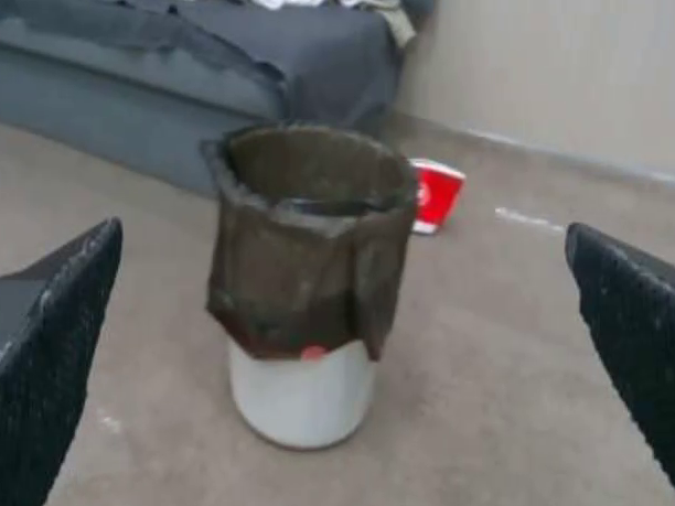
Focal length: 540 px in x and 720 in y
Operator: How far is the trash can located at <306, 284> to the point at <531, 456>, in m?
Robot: Looks like 0.352 m.
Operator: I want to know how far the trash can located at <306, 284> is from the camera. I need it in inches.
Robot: 22.0 in from the camera.
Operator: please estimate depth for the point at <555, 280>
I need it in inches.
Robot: About 41.5 in.
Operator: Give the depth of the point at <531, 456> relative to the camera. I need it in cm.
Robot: 70.6 cm.
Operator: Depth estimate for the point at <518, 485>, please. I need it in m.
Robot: That's 0.668 m.
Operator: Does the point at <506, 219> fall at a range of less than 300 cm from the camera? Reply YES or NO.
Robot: YES
